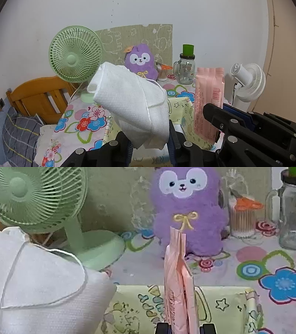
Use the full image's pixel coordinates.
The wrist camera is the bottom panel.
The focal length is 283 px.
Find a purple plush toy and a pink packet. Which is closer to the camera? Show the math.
Purple plush toy: at (189, 201), depth ≈ 49.6 cm
Pink packet: at (182, 309), depth ≈ 12.7 cm
Depths: 12.7 < 49.6
Answer: pink packet
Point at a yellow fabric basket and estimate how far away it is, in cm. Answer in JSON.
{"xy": [232, 309], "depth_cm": 28.9}
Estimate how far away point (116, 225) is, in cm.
66.7
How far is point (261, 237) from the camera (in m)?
0.555
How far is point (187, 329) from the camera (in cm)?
12.5
